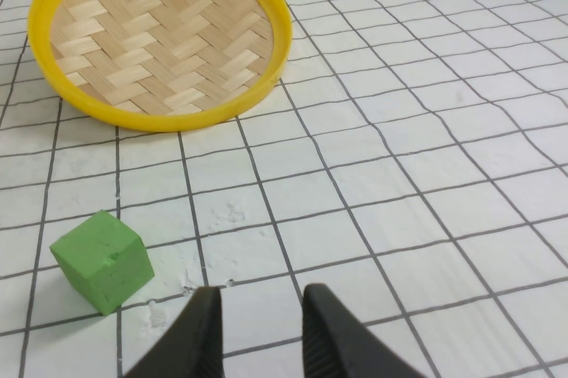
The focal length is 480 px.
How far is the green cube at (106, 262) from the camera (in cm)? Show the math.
Actual size ≈ 4.5 cm
Opposite edges: (76, 227), (133, 293)
Apparent size = √((133 - 76)² + (293 - 227)²) = 87 px
Depth = focal length × actual size / apparent size = 480 × 4.5 / 87 = 24.8 cm
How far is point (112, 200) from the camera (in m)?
0.310
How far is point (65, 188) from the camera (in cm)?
32.3
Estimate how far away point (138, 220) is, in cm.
29.5
